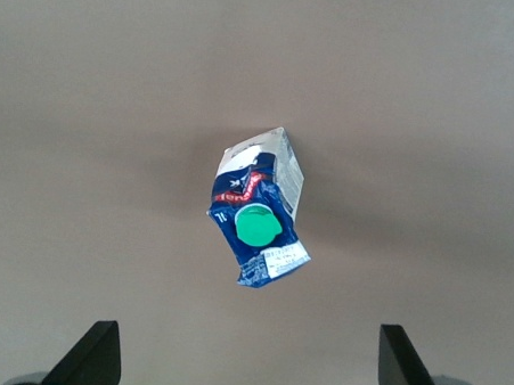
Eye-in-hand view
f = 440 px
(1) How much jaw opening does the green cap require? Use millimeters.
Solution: 34 mm.
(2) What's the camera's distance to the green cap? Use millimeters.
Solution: 338 mm.
